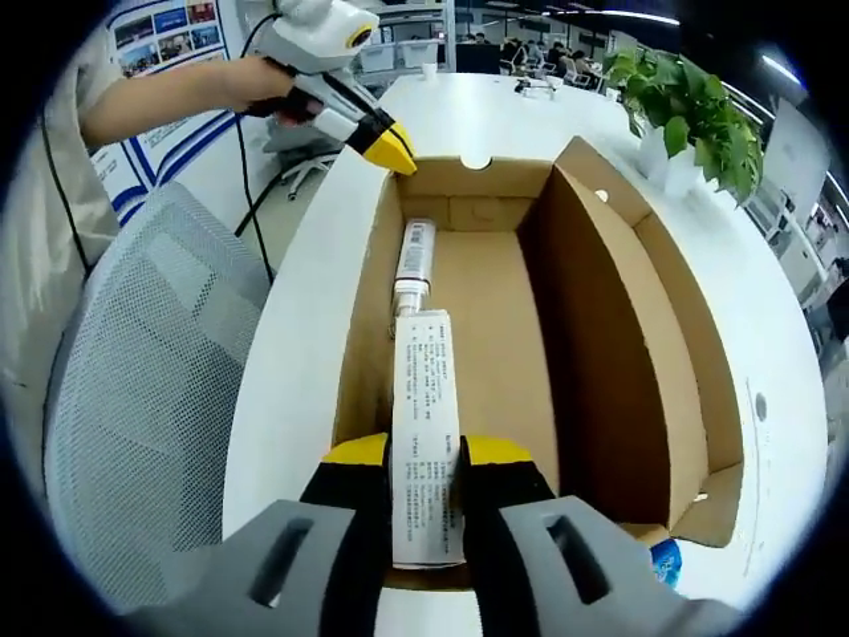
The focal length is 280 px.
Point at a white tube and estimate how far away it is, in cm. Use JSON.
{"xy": [415, 252], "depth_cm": 23.6}
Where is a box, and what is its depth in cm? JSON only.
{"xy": [604, 345], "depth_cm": 15.2}
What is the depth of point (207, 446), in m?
0.180
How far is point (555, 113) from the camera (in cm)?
59.2
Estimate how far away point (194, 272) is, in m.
0.197
